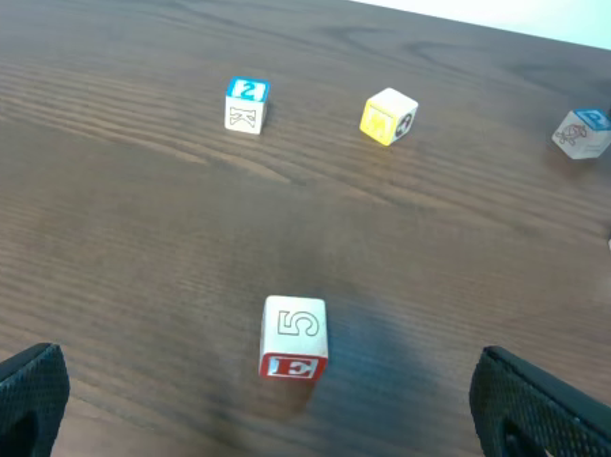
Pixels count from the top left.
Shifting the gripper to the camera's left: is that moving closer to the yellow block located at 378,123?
no

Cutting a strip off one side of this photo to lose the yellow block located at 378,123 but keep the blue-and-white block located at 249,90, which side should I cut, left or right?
right

